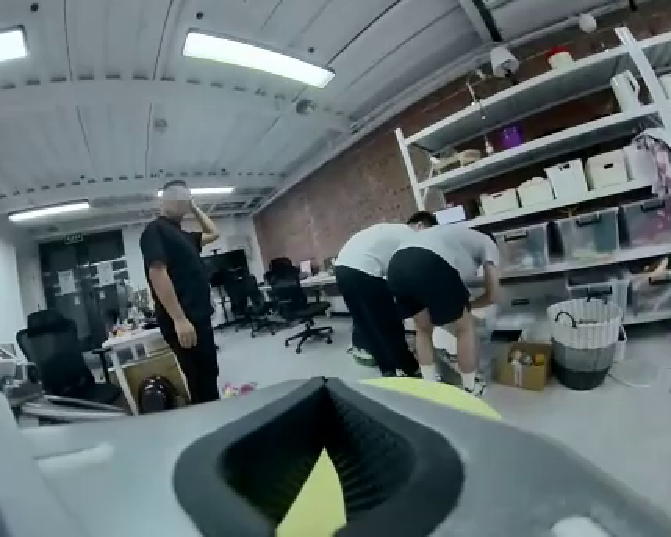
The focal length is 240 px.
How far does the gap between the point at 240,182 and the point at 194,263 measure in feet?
10.296

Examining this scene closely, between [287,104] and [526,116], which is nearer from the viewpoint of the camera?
[526,116]

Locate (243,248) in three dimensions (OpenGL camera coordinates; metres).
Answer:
(-2.125, 0.467, -5.221)

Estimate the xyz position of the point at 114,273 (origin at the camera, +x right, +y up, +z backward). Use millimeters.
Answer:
(-4269, -110, -3575)

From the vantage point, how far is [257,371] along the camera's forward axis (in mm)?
2309

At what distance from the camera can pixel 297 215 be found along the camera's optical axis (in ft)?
13.844

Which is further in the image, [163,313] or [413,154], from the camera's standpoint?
[413,154]

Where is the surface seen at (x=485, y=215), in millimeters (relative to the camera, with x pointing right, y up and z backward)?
(1122, 392, -1590)

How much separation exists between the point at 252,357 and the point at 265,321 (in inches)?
49.63

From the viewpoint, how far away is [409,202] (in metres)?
2.664

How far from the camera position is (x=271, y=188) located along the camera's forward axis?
15.208ft

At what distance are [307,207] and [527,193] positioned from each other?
3255 mm

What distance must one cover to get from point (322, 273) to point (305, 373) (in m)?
1.990

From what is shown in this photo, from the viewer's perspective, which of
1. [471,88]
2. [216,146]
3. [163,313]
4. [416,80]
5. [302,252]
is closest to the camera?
[163,313]

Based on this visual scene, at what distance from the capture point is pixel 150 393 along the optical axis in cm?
131.6

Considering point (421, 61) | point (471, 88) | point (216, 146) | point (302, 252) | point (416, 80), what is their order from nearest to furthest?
point (471, 88)
point (421, 61)
point (416, 80)
point (216, 146)
point (302, 252)

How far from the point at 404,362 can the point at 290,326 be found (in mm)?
2618

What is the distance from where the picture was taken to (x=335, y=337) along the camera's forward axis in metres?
2.882

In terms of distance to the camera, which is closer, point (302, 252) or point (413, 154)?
point (413, 154)

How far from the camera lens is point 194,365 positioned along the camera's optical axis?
1.149 metres

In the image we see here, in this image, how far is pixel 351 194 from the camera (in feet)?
10.674

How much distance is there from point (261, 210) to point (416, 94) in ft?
13.100

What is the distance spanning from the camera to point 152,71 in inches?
50.66
